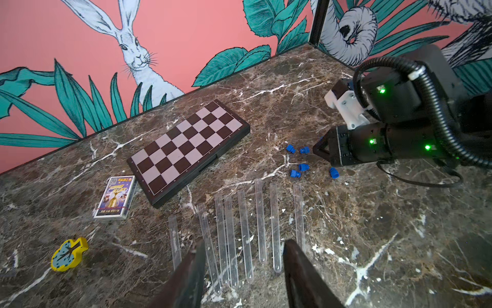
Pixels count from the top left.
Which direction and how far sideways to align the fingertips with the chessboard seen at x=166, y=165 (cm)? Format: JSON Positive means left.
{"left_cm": 17.3}
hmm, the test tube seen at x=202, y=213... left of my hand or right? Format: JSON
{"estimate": "left"}
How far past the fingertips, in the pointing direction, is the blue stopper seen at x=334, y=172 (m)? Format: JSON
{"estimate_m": 0.252}
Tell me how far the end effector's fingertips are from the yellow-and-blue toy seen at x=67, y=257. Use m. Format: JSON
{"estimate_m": 0.419}
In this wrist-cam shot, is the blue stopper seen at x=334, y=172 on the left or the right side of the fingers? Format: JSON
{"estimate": "right"}
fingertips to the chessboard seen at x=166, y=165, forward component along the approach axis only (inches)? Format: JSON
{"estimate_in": 10.9}
